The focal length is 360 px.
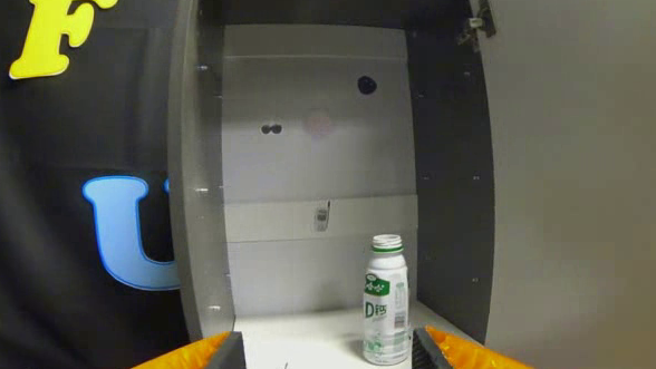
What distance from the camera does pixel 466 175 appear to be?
480 millimetres

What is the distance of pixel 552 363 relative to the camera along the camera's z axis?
28.0 cm

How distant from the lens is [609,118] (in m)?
0.232

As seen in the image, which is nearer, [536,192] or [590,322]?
[590,322]

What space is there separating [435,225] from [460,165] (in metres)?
0.143

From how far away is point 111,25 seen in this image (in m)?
0.696

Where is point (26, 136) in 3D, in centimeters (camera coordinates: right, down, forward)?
(-72.6, -11.7, 62.4)

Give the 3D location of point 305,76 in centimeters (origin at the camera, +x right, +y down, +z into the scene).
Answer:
(-4.2, -22.7, 63.1)

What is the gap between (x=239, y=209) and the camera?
0.603m

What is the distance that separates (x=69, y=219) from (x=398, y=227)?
2.379 ft

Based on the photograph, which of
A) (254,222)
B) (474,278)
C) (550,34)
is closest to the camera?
(550,34)

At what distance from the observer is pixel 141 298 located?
2.325 feet

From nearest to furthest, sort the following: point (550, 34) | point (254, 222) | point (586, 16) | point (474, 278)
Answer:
point (586, 16), point (550, 34), point (474, 278), point (254, 222)

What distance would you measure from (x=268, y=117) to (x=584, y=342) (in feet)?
1.967

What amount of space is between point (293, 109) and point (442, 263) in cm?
40.0

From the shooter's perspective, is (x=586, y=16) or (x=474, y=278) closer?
(x=586, y=16)

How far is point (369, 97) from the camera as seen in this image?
2.155 feet

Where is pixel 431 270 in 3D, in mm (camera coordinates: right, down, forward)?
(183, 175, 600)

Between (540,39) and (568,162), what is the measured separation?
0.148 metres

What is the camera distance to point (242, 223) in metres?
0.604

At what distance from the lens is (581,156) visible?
269 millimetres

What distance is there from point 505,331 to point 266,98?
0.564m

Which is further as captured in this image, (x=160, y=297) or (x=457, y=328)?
(x=160, y=297)
